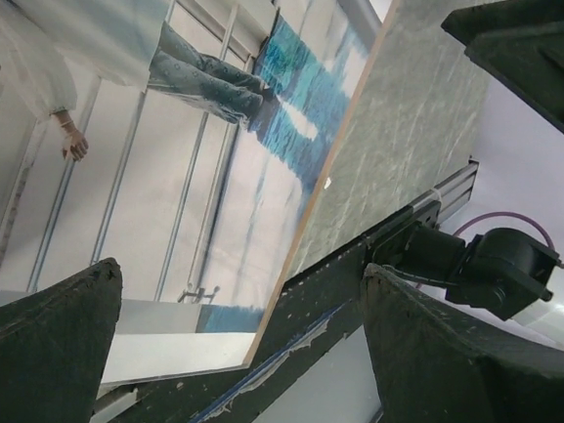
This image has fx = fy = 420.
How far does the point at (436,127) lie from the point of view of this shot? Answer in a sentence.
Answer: The camera is 50.4 centimetres from the point at (436,127).
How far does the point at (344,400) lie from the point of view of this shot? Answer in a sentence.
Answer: The camera is 55.6 centimetres from the point at (344,400).
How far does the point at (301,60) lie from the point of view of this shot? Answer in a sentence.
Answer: The camera is 25.4 centimetres from the point at (301,60).
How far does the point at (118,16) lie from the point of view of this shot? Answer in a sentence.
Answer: The camera is 15.8 centimetres from the point at (118,16).
